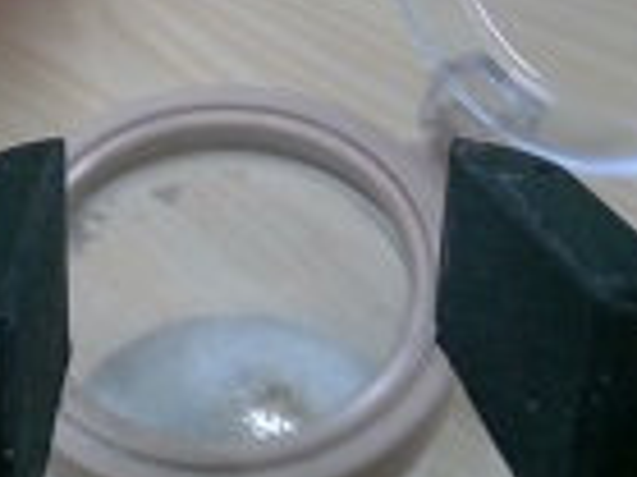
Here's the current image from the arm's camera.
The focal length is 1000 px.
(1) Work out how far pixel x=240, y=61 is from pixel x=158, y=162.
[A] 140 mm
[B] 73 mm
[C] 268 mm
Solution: A
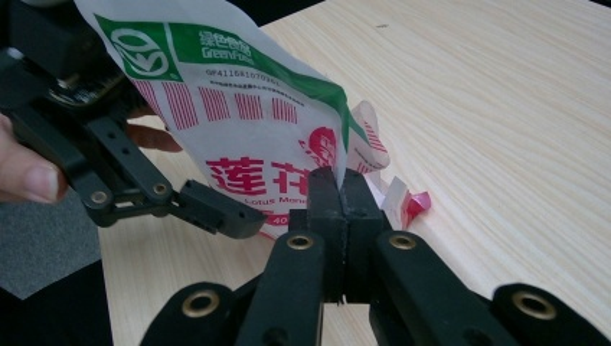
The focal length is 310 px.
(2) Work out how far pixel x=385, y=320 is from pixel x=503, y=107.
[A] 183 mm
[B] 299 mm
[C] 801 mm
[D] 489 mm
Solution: B
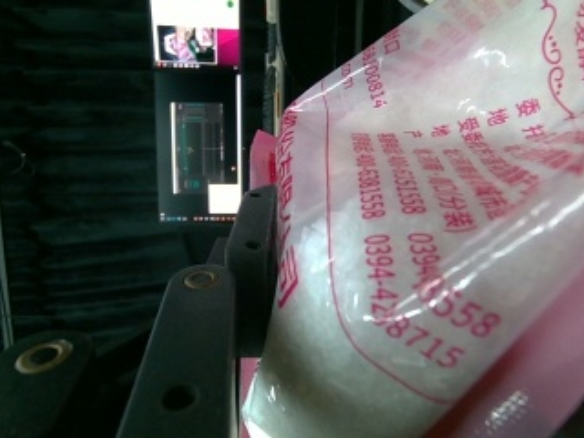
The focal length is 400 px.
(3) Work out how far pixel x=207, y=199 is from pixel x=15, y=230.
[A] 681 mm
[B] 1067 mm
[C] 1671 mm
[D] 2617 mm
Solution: C
